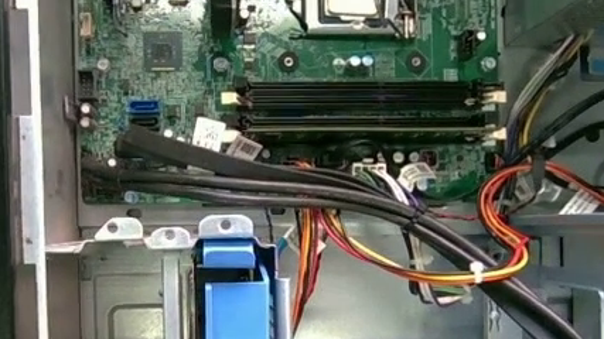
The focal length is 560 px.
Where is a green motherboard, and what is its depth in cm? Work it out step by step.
Pixel: (149, 45)
Opposite edges: (78, 28), (495, 28)
Span in pixels = 495 − 78 = 417 px
Actual span ≈ 24.3 cm
Distance from the camera = focal length × actual span ÷ span in pixels = 560 × 24.3 ÷ 417 = 32.6 cm
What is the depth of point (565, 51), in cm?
31.7
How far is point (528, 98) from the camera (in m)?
0.32
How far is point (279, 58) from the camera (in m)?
0.32
